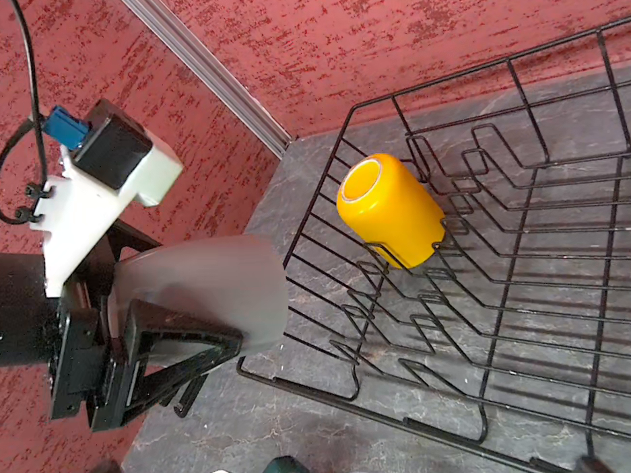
max dimension of the yellow mug near (390,209):
12 centimeters
the yellow mug near (390,209) width estimate:
8 centimeters
viewer distance to the yellow mug near (390,209):
44 centimeters
